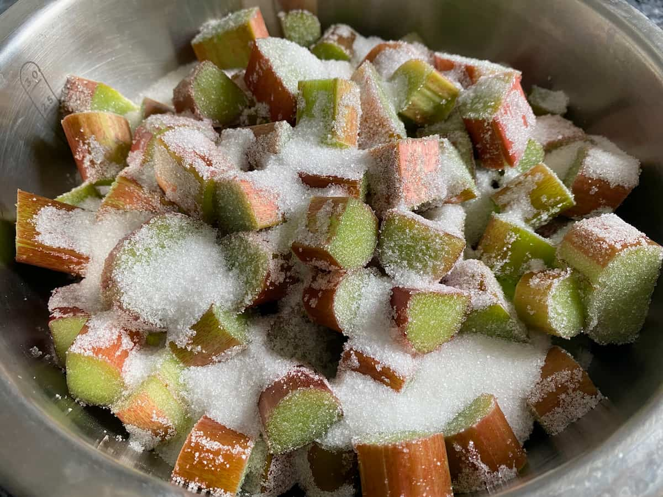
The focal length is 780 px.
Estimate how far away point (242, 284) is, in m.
0.23
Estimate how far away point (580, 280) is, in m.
0.23
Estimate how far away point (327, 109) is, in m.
0.25
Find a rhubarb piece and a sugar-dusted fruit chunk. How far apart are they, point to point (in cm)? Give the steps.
Rhubarb piece: at (498, 119), depth ≈ 25.4 cm
Sugar-dusted fruit chunk: at (481, 447), depth ≈ 20.9 cm
Gap across the image ≈ 9.6 cm
Depth gap = 25.4 - 20.9 = 4.5 cm
Distance = √(gap across the image² + depth gap²) = √(9.6² + 4.5²) = 10.6 cm
